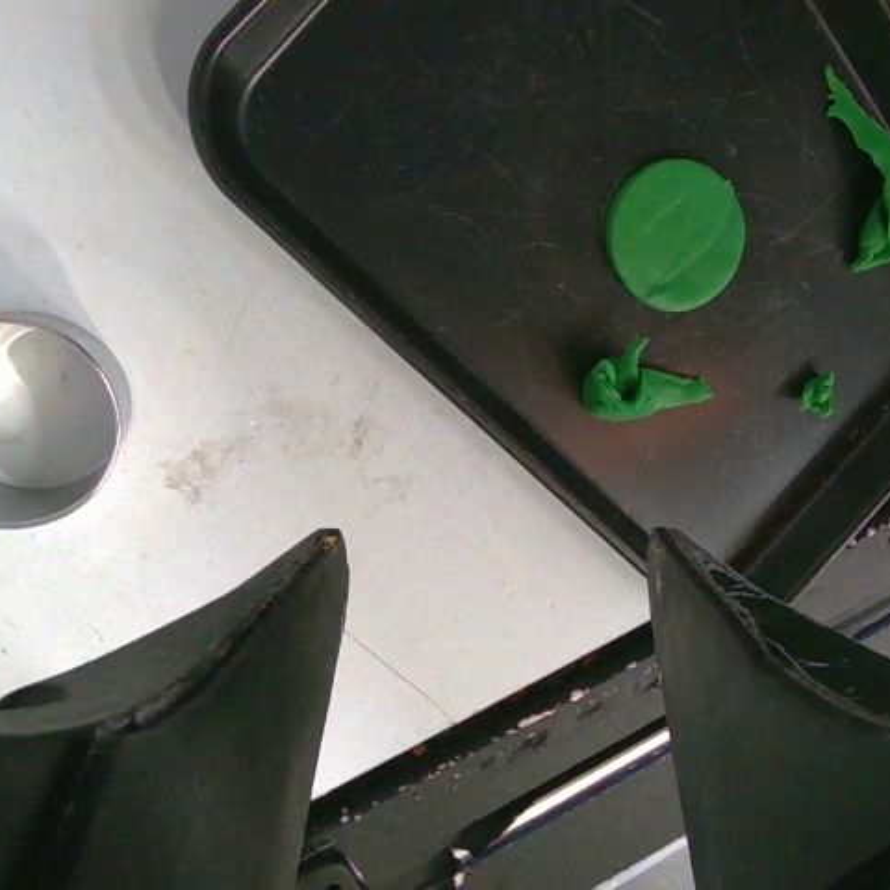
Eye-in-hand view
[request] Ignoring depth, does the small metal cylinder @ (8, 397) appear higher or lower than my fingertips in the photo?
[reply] The small metal cylinder @ (8, 397) is higher in the photo.
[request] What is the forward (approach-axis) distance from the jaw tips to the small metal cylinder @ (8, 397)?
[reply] Roughly 114 mm.
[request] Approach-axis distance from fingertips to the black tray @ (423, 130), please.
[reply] The black tray: 204 mm.
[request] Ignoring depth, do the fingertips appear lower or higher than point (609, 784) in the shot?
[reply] The fingertips are higher in the shot.
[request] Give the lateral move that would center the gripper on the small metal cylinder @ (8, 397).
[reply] About 177 mm to the left, I think.
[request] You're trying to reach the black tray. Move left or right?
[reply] Left for the black tray.
